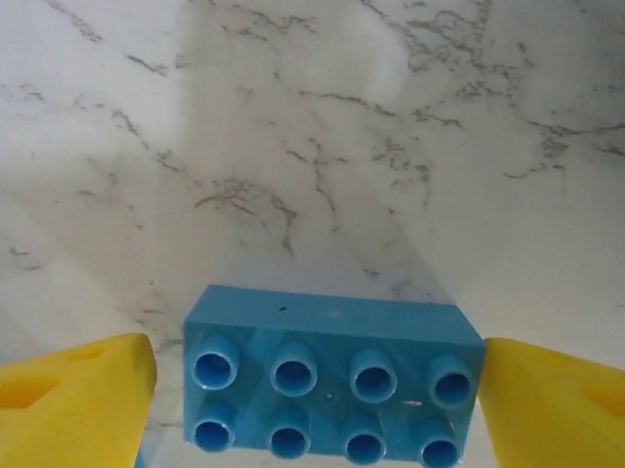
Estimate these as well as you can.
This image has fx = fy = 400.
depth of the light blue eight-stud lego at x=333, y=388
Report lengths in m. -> 0.083 meters
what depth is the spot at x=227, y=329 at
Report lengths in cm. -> 8.2 centimeters
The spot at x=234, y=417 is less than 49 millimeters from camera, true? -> no
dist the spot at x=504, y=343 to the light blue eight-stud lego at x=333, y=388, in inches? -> 1.5 inches
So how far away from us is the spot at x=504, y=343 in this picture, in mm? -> 86 millimeters
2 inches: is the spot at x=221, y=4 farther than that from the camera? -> yes
